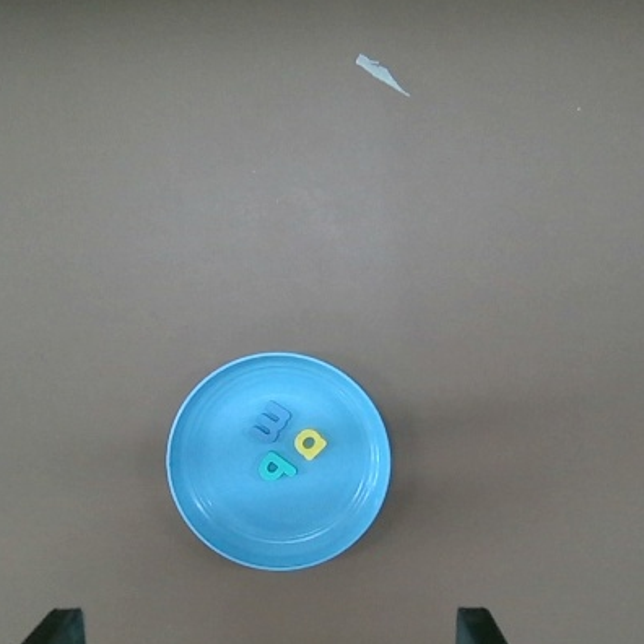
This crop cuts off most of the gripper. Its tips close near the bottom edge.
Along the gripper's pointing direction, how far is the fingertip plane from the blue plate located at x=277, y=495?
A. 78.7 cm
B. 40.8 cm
B
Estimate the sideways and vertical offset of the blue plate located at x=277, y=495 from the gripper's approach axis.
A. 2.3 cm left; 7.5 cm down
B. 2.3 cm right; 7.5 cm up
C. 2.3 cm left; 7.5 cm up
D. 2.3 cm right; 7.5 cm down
A
